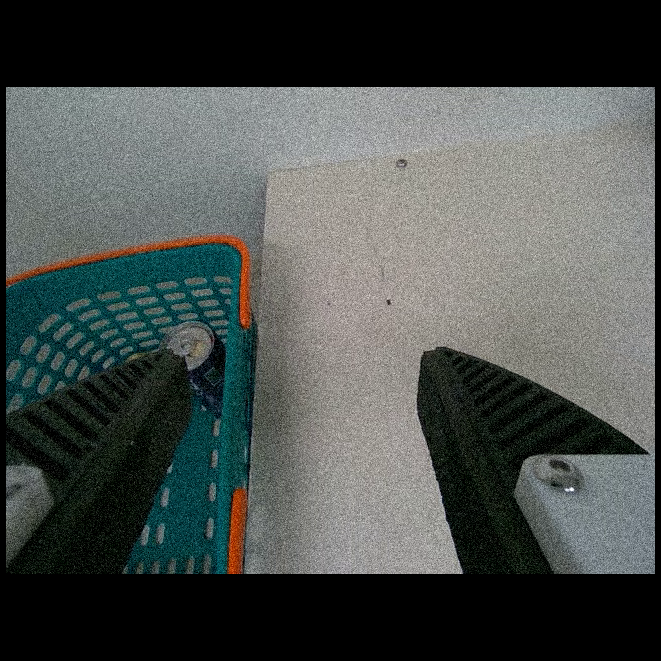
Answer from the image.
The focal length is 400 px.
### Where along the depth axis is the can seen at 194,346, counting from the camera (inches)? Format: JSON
{"estimate_in": 14.7}

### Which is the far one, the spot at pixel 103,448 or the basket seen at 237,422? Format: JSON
{"estimate": "basket seen at 237,422"}

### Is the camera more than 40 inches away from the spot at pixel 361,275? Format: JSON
{"estimate": false}

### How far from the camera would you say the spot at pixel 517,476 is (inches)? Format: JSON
{"estimate_in": 2.9}

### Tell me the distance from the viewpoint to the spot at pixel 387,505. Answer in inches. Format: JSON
{"estimate_in": 11.4}

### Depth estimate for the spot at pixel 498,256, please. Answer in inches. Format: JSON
{"estimate_in": 15.5}

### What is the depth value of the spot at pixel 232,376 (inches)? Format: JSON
{"estimate_in": 11.5}

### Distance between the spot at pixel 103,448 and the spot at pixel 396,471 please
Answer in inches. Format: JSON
{"estimate_in": 10.2}

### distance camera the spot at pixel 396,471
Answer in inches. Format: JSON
{"estimate_in": 11.9}

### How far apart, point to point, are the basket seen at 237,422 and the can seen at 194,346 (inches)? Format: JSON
{"estimate_in": 4.7}

